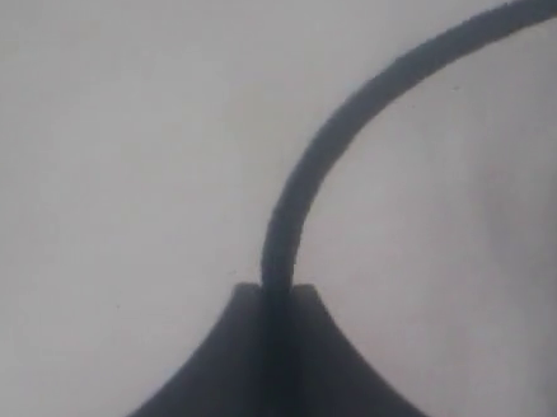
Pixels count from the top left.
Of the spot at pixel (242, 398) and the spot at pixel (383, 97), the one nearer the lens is the spot at pixel (242, 398).
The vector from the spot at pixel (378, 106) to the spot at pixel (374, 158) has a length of 1.8 centimetres.
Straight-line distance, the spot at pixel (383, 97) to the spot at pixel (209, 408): 15.5 centimetres.
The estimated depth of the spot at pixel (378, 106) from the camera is 21.0 centimetres.
